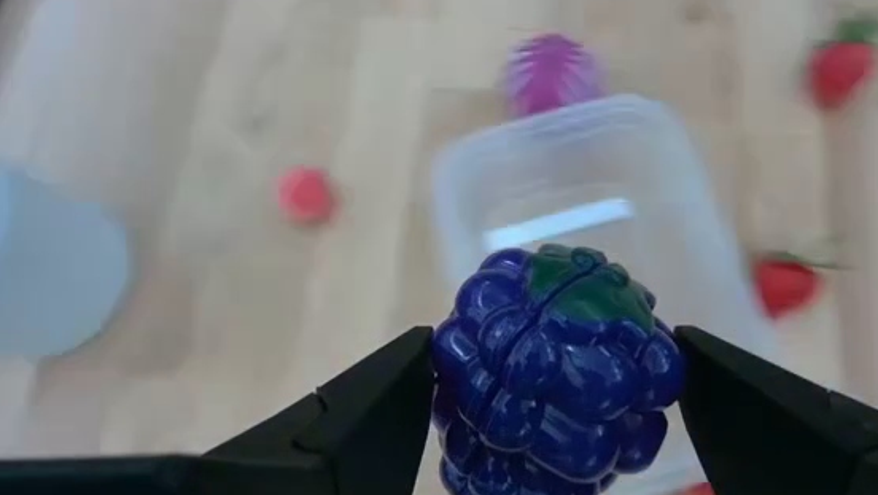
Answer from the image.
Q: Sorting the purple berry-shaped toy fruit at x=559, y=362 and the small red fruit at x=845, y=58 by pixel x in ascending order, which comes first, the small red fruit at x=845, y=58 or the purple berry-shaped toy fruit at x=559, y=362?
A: the purple berry-shaped toy fruit
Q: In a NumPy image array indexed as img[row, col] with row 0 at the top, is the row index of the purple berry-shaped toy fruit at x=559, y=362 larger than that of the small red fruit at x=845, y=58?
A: yes
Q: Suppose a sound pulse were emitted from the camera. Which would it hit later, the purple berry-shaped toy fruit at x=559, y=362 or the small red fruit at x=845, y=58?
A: the small red fruit
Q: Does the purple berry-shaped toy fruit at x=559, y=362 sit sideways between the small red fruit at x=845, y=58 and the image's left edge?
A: yes
